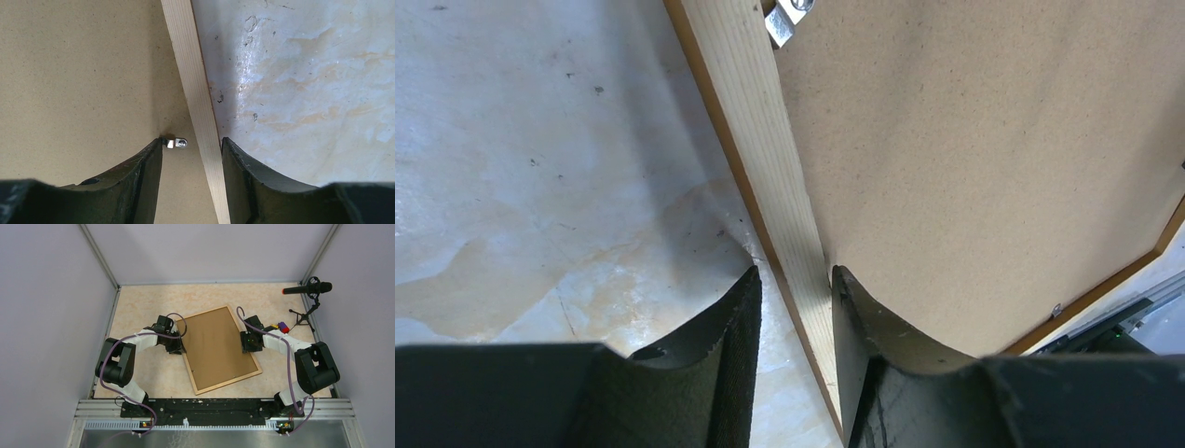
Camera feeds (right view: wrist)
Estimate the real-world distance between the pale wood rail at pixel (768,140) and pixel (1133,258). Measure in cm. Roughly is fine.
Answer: about 41cm
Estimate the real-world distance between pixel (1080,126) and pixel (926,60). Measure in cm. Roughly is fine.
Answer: about 12cm
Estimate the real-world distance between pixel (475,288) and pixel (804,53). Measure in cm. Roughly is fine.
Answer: about 11cm
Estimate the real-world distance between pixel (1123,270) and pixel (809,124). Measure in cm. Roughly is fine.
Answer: about 40cm
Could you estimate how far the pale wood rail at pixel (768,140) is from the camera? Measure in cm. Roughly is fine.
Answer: about 12cm
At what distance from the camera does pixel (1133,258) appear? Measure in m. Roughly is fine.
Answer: about 0.37m
